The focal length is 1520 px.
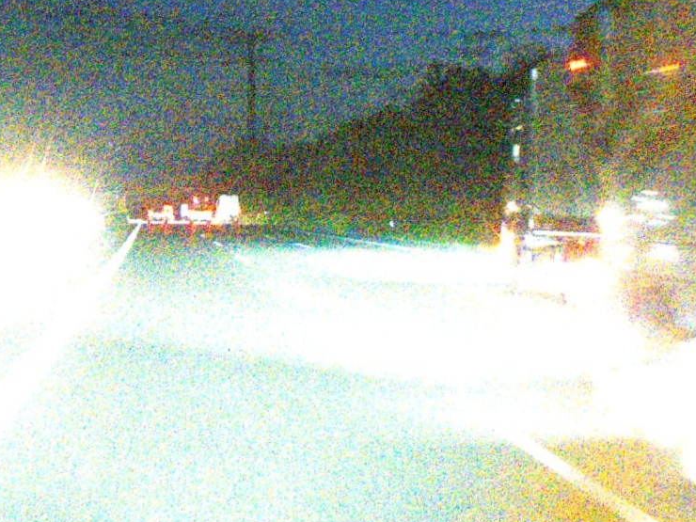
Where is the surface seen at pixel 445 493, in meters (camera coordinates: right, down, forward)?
(0.51, 1.19, 8.29)

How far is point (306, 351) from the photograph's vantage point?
16.2 metres

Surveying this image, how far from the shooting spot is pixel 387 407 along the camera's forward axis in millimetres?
11688

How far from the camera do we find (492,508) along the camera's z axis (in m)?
7.86

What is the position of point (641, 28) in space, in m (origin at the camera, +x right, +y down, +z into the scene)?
(1.63, -1.24, 8.62)

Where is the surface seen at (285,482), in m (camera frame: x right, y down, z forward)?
(-0.35, 1.18, 8.52)

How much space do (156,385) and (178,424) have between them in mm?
2360

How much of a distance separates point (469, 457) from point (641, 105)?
2.36m

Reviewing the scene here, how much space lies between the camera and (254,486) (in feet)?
27.1

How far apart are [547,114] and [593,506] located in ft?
61.8

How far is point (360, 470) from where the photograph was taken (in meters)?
8.87

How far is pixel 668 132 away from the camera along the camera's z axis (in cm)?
852

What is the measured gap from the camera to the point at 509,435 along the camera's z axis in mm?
10458

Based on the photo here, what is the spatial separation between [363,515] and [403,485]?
2.95 feet

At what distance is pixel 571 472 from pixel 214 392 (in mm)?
4139

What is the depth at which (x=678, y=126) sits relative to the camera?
8659 millimetres

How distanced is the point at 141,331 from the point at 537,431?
8547 millimetres

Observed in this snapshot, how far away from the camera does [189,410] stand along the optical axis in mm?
11314
